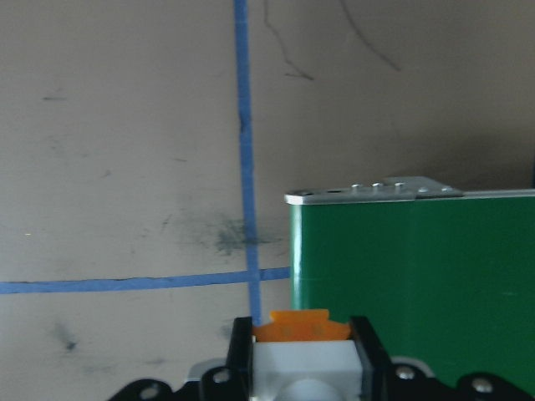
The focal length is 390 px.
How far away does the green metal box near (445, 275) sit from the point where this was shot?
approximately 26.4 cm

